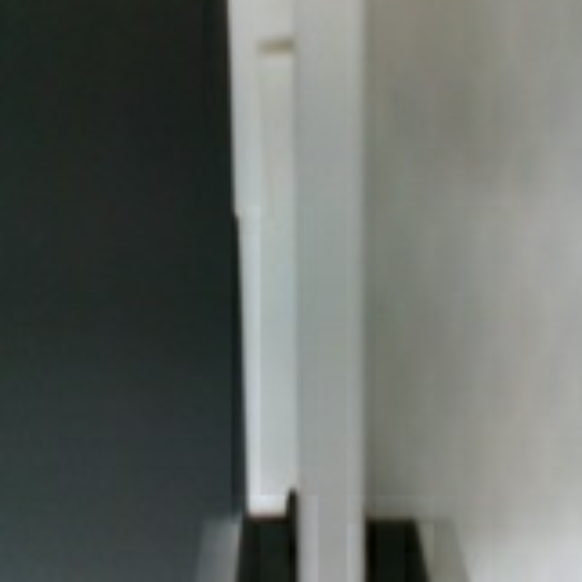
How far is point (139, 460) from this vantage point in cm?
14.3

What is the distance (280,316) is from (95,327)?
0.211 feet

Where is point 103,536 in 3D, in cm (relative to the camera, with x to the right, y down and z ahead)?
(-4.8, 3.5, 14.8)

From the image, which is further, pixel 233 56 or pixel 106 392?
pixel 106 392

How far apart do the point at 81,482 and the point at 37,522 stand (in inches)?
0.62

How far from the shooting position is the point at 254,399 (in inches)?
3.60

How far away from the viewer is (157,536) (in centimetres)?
14.4

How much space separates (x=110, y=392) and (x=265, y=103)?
0.071m

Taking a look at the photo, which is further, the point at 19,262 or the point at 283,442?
the point at 19,262

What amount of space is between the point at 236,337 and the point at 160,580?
0.042m

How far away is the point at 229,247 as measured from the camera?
12.9 cm

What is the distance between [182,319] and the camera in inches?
5.30

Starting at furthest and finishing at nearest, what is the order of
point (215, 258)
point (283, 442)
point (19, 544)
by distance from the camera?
point (19, 544) > point (215, 258) > point (283, 442)

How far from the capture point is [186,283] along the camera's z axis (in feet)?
0.437

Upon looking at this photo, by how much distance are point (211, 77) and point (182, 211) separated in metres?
0.019

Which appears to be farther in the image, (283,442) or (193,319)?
(193,319)

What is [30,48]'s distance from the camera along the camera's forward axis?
13.7 cm

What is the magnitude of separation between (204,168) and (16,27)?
0.169ft

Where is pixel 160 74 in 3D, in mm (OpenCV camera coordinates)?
(-29, -28, 128)

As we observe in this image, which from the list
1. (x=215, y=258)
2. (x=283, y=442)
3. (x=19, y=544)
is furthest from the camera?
(x=19, y=544)

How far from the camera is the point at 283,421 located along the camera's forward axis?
89mm

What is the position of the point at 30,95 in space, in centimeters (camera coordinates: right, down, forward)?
(-6.3, -2.7, 13.9)

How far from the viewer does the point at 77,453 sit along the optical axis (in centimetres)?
14.7
